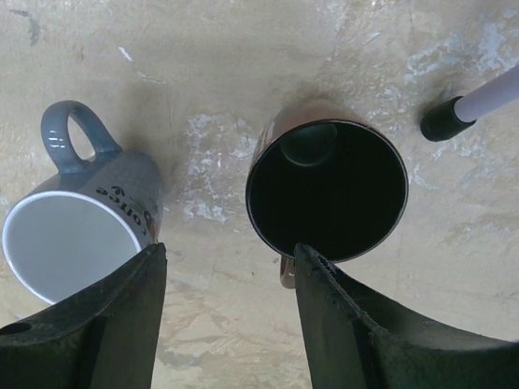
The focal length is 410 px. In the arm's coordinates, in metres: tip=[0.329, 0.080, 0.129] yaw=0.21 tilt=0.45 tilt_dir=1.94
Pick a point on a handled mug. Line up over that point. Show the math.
Handled mug: pixel (83, 222)
Spot straight below the gripper: (242, 175)
Gap right in the picture ≈ -0.068 m
Gap up in the picture ≈ 0.003 m
Picture right, in the arm's axes = (cos(yaw), sin(yaw)) = (cos(0.21), sin(0.21)) = (0.978, 0.208)
Picture up, in the arm's axes = (-sin(yaw), cos(yaw)) = (-0.208, 0.978)
Move = gap right × picture right + gap up × picture up = -0.068 × (0.978, 0.208) + 0.003 × (-0.208, 0.978) = (-0.067, -0.011) m
Goal = tip + move = (0.329, 0.080) + (-0.067, -0.011) = (0.262, 0.069) m
Distance to move = √((-0.067)² + (-0.011)²) = 0.068 m
Lined up before the move (within 0.02 m)? 0.068 ≥ 0.02, so no
